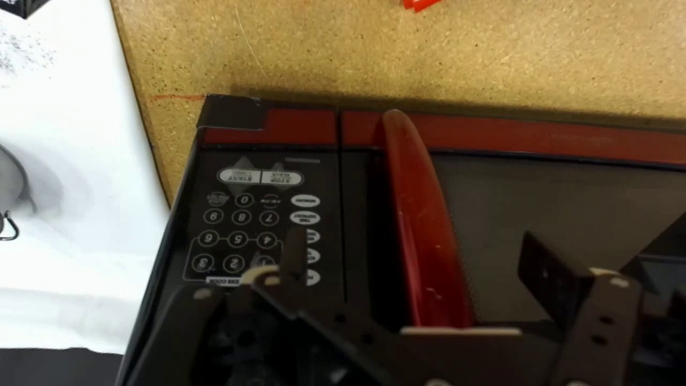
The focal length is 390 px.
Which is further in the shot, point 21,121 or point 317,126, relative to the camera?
point 21,121

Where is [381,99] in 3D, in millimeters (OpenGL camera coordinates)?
(33, 80, -332)

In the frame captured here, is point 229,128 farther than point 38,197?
No

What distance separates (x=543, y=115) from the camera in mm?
349

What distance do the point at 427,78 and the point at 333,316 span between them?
0.875 feet

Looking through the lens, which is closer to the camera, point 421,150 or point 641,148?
point 421,150

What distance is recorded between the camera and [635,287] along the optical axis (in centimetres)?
11.6

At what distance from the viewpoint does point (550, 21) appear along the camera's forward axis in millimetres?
286

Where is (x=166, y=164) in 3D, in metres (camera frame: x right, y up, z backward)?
(-0.170, 0.029, -0.380)

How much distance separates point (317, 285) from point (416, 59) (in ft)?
0.65

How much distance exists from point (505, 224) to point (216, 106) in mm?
212

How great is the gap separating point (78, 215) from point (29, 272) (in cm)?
16.1

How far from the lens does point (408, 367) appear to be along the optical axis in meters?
0.07

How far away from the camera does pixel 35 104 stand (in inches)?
12.67

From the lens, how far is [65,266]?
49.3 centimetres

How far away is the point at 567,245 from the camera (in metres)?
0.24

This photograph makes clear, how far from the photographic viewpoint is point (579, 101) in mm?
339

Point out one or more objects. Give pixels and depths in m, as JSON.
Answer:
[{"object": "red door handle", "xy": [428, 236], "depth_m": 0.178}]
